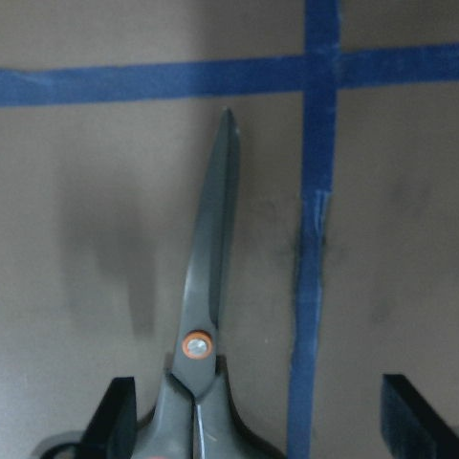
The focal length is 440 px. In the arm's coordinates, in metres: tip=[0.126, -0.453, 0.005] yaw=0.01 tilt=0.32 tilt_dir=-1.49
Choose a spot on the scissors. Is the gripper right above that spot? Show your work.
Scissors: pixel (196, 423)
Where the gripper would land: (252, 363)
Gap right in the picture: about -0.022 m
Gap up in the picture: about -0.025 m
Picture right, in the arm's axes = (cos(yaw), sin(yaw)) = (cos(0.01), sin(0.01)) = (1.000, 0.010)
Picture up, in the arm's axes = (-sin(yaw), cos(yaw)) = (-0.010, 1.000)
Move = gap right * picture right + gap up * picture up = -0.022 * (1.000, 0.010) + (-0.025) * (-0.010, 1.000) = (-0.022, -0.025) m
Goal = tip + move = (0.126, -0.453) + (-0.022, -0.025) = (0.104, -0.478) m
Length of the move = sqrt((-0.022)^2 + (-0.025)^2) = 0.033 m
Lined up (within 0.02 m)? 0.033 >= 0.02, so no
